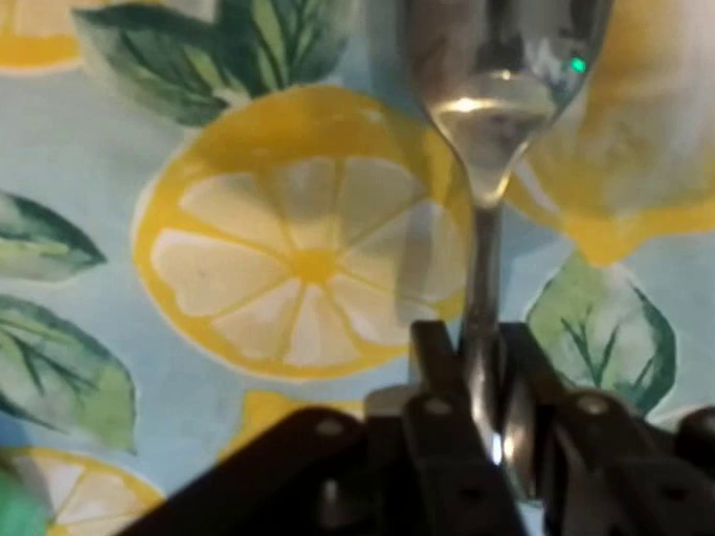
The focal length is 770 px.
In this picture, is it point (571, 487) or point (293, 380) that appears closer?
point (571, 487)

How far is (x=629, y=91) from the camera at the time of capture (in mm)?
160

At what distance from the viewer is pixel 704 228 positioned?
17.7 cm

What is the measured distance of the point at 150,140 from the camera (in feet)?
0.53

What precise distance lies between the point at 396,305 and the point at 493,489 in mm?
89

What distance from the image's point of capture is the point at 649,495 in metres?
0.10

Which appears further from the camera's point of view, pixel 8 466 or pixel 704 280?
pixel 8 466

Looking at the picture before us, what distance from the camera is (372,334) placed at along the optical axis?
18.8cm

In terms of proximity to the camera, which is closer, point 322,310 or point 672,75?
point 672,75

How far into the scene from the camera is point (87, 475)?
209 millimetres

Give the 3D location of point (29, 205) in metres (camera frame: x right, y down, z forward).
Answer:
(-0.072, -0.014, 0.167)

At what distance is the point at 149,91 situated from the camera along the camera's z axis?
15.6cm

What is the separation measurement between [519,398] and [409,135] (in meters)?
0.06

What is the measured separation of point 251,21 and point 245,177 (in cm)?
3.3

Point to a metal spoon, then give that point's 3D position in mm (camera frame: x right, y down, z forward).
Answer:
(508,9), at (26, -44, 133)

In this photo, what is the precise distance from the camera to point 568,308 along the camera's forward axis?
0.19 meters

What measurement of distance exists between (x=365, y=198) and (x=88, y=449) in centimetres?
10.4

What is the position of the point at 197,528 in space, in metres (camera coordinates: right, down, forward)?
(-0.020, 0.033, 0.095)
